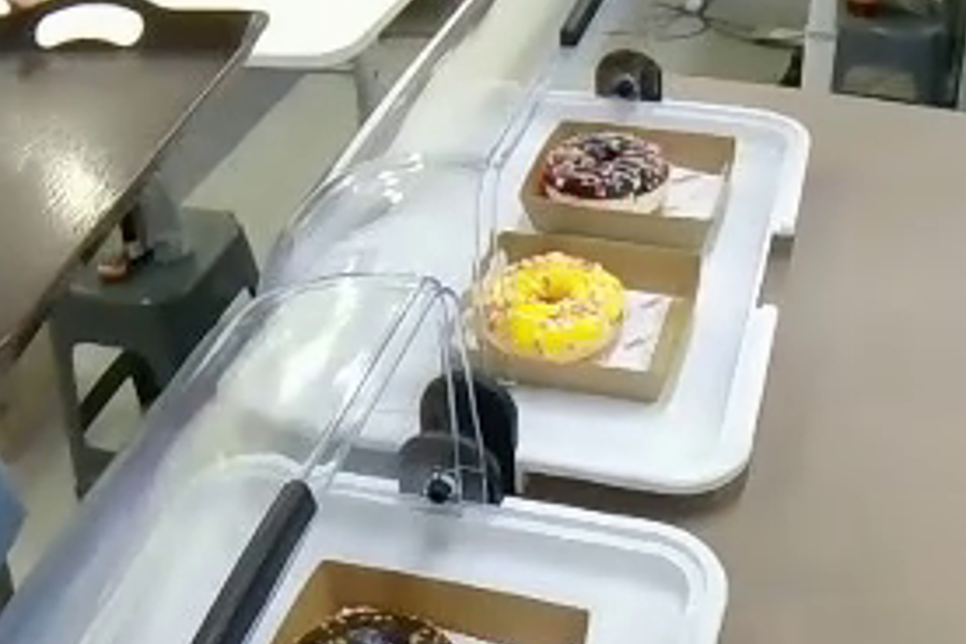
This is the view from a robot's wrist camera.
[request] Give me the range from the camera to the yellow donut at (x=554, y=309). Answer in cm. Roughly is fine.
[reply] 77
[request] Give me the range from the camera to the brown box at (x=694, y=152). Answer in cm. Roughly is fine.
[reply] 95
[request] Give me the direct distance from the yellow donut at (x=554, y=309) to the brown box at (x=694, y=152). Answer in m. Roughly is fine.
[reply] 0.27
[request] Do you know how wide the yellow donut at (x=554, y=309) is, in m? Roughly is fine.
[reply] 0.09
